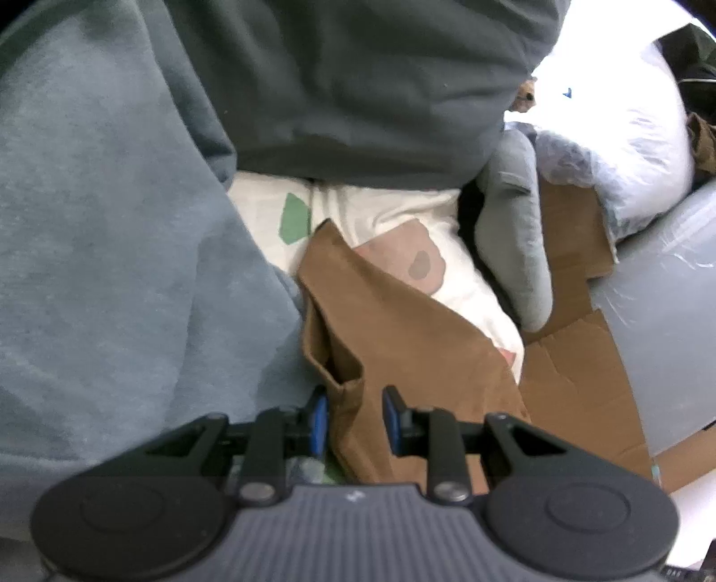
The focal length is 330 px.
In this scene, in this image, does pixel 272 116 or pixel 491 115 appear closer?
pixel 272 116

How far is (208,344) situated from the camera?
14.2 centimetres

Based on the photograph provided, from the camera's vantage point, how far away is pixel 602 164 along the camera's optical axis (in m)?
0.385

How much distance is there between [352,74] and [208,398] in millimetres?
224

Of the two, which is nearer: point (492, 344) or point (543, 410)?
point (492, 344)

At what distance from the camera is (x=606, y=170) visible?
15.32 inches

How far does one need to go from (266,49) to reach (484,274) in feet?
1.190

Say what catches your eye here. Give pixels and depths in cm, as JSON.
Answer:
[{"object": "brown T-shirt", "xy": [403, 331], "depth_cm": 26.6}]

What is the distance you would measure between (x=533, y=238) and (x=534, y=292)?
70 millimetres

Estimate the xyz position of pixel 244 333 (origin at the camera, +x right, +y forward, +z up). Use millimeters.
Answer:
(-55, 156, -11)

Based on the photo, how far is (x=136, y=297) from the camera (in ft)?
0.281

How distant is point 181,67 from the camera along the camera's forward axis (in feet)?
0.357

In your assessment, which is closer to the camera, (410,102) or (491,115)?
(410,102)

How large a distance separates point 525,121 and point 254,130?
0.475m

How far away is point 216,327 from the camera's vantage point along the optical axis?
0.147 m

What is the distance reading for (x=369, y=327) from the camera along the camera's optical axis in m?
0.245

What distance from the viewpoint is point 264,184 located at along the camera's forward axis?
0.802ft

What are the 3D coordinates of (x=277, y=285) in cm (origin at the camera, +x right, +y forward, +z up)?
(-4.2, 17.2, 1.3)
